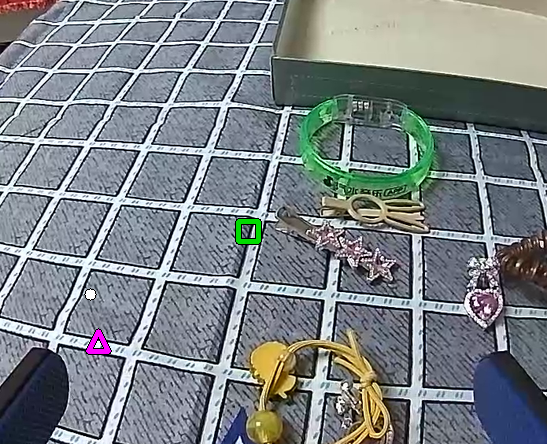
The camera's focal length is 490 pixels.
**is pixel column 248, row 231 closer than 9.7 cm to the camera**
no

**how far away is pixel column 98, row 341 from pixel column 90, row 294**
Estimated: 2.7 cm.

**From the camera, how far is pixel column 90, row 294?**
About 21.8 cm.

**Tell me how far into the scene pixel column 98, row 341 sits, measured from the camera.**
20.1 cm from the camera.

